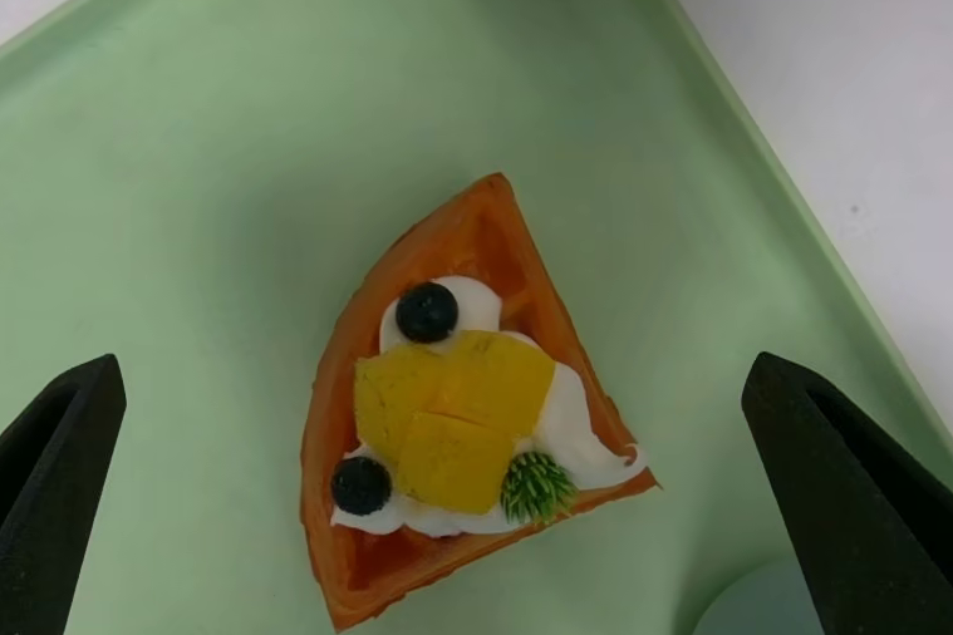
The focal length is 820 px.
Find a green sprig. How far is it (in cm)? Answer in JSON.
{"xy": [535, 493], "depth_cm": 16.6}
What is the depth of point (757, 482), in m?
0.22
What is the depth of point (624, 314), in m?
0.22
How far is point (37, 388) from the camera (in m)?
0.22
